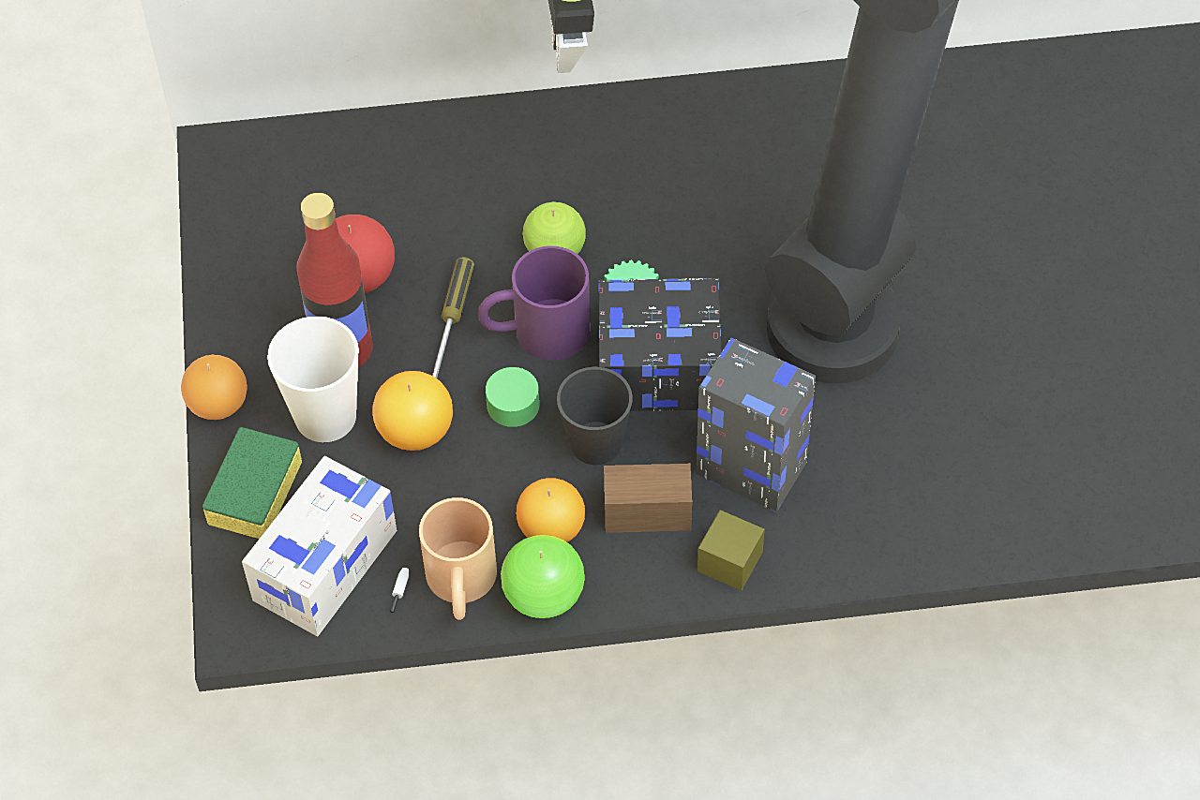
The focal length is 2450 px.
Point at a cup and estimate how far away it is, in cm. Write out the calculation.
Position in the image: (594, 413)
Edges: (580, 459), (602, 368)
Span in pixels = √((602 − 580)² + (459 − 368)²) = 94 px
Real span ≈ 9.0 cm
Distance from the camera = focal length × real span / span in pixels = 2450 × 9.0 / 94 = 234.6 cm
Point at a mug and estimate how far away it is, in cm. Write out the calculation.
Position in the image: (546, 303)
Edges: (520, 345), (575, 253)
Span in pixels = √((575 − 520)² + (345 − 253)²) = 107 px
Real span ≈ 10.7 cm
Distance from the camera = focal length × real span / span in pixels = 2450 × 10.7 / 107 = 245.0 cm
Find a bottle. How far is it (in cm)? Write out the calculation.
Position in the image: (332, 274)
Edges: (300, 286), (361, 275)
Span in pixels = √((361 − 300)² + (286 − 275)²) = 62 px
Real span ≈ 5.8 cm
Distance from the camera = focal length × real span / span in pixels = 2450 × 5.8 / 62 = 229.2 cm
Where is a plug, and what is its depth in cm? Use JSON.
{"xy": [399, 586], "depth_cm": 229.1}
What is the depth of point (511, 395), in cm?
238.3
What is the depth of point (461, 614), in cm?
223.4
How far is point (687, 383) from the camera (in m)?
2.365
